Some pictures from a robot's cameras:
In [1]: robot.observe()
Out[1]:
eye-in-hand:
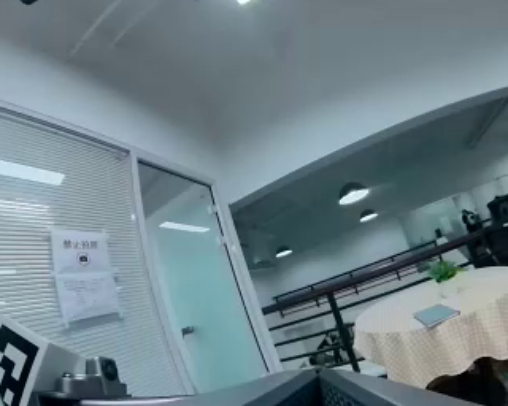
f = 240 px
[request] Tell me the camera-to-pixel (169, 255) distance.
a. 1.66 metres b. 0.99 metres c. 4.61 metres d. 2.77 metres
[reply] d. 2.77 metres
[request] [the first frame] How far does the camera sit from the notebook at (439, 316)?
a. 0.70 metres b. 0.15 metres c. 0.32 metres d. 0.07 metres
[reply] a. 0.70 metres
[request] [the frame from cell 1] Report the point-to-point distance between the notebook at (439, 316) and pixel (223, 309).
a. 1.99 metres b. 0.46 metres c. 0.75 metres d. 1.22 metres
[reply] a. 1.99 metres
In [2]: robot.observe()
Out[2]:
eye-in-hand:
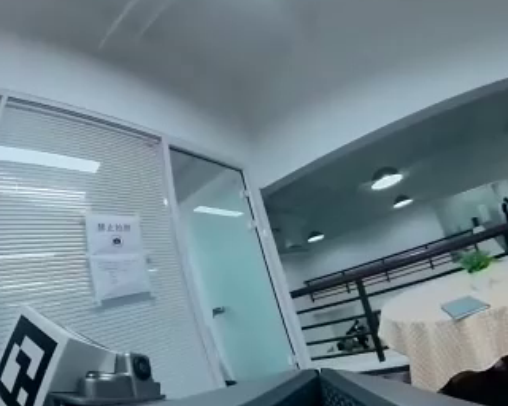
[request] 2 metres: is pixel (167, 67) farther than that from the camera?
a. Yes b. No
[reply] a. Yes
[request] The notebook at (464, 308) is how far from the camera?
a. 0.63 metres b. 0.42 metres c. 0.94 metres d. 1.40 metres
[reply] a. 0.63 metres
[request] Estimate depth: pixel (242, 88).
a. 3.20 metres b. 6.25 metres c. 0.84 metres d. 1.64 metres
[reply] a. 3.20 metres
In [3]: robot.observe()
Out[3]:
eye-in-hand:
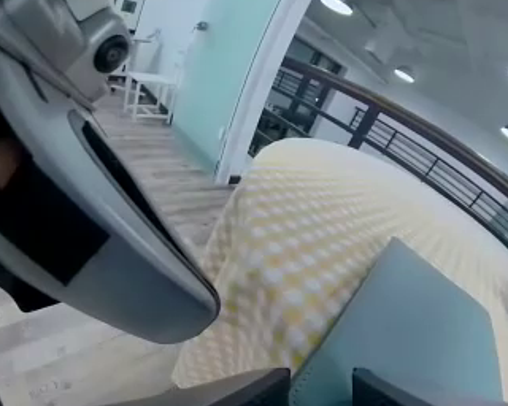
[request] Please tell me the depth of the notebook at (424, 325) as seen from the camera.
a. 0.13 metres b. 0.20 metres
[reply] a. 0.13 metres
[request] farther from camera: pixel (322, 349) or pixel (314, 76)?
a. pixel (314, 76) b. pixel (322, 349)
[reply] a. pixel (314, 76)
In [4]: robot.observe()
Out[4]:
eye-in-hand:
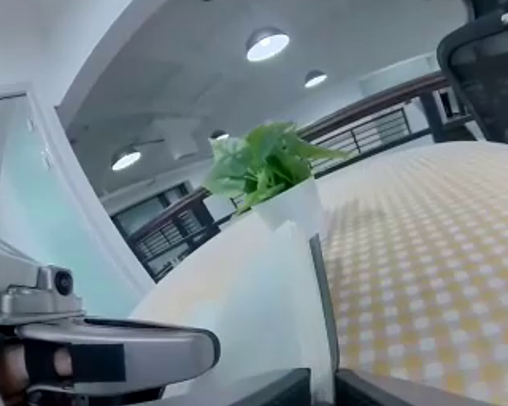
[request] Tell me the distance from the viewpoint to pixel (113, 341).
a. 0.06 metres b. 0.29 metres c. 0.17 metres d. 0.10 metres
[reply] d. 0.10 metres
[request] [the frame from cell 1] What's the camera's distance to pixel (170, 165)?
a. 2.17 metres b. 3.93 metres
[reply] a. 2.17 metres
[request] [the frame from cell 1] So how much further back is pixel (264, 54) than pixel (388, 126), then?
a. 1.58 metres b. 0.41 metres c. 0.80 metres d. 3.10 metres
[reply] c. 0.80 metres
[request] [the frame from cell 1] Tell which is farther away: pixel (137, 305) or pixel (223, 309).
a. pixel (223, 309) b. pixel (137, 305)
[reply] a. pixel (223, 309)
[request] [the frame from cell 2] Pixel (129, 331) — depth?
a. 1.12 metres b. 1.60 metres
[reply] a. 1.12 metres
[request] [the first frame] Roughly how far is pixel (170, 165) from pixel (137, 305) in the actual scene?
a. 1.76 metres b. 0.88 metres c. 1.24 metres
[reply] c. 1.24 metres
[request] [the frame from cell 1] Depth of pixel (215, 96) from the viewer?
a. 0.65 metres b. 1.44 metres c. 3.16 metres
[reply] c. 3.16 metres
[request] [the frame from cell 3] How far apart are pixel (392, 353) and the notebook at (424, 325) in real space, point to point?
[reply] 0.05 metres
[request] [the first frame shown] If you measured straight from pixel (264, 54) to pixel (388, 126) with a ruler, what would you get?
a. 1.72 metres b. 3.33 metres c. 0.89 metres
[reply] a. 1.72 metres
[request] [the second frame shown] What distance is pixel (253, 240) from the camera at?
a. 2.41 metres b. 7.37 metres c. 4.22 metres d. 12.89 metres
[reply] a. 2.41 metres
